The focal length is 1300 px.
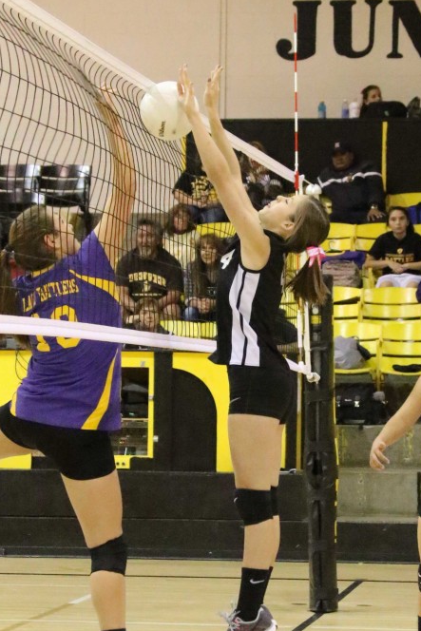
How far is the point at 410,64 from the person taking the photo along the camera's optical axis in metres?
15.9

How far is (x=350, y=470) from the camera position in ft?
35.1

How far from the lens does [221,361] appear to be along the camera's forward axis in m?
5.33

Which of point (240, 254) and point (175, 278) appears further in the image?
point (175, 278)

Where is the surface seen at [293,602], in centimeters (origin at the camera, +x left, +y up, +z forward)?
(-53, -183, 821)

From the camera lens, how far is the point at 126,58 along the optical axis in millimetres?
16454

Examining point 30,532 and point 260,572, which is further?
point 30,532

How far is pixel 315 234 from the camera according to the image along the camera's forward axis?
5.19m

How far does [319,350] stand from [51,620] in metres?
2.26

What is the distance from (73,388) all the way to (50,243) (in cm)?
54

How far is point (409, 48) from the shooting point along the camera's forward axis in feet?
52.3

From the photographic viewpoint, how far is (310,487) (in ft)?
25.5

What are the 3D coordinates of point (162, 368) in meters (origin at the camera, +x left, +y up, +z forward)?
(0.39, -0.42, 10.40)

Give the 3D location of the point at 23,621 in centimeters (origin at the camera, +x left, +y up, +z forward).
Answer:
(108, -176, 743)

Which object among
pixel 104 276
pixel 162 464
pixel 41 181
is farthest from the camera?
pixel 41 181

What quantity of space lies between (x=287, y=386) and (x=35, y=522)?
18.0ft

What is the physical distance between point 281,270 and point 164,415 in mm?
5220

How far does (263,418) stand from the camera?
5.23 meters

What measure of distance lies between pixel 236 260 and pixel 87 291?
2.41 feet

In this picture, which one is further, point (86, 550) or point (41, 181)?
point (41, 181)

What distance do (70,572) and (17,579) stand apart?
0.49 meters

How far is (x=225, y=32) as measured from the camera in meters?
16.3

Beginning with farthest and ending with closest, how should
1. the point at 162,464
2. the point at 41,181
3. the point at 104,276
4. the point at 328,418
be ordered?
the point at 41,181 → the point at 162,464 → the point at 328,418 → the point at 104,276
